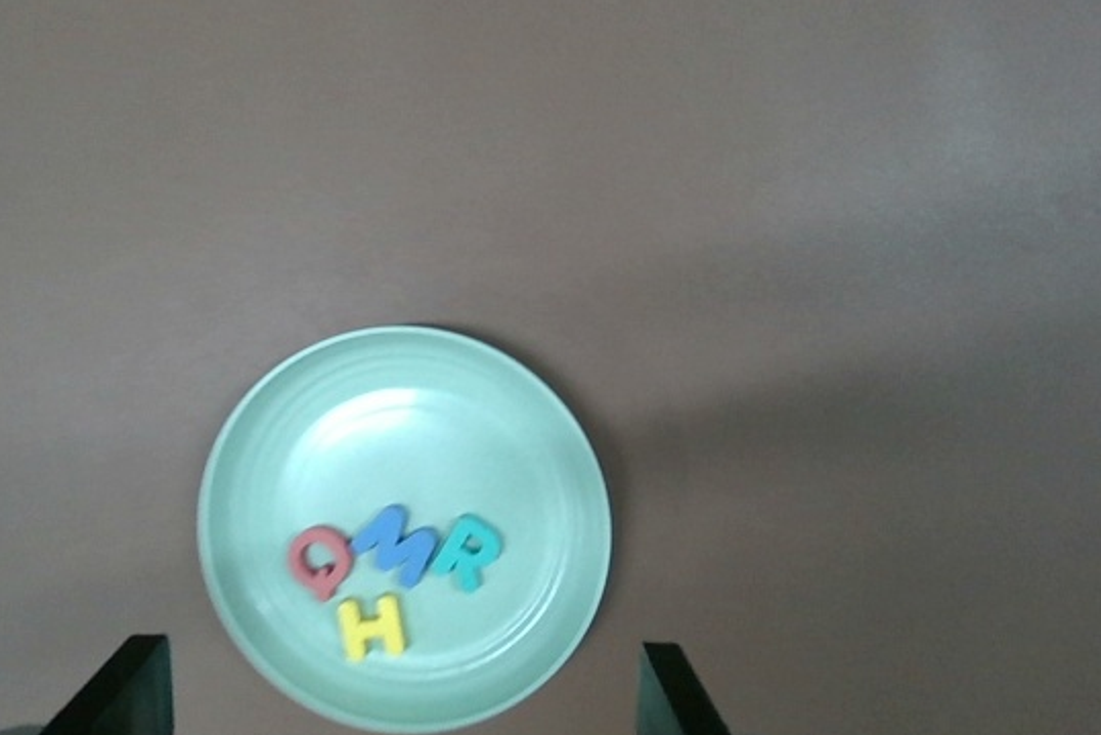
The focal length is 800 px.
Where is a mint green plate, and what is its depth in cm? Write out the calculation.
Pixel: (424, 422)
Edges: (199, 530), (608, 530)
Size in the image = 608 − 199 = 409 px
Physical size ≈ 19.9 cm
Distance from the camera = focal length × physical size ÷ size in the image = 800 × 19.9 ÷ 409 = 38.9 cm
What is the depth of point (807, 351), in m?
0.38
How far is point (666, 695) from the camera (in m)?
0.13
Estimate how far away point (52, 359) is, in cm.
41.9
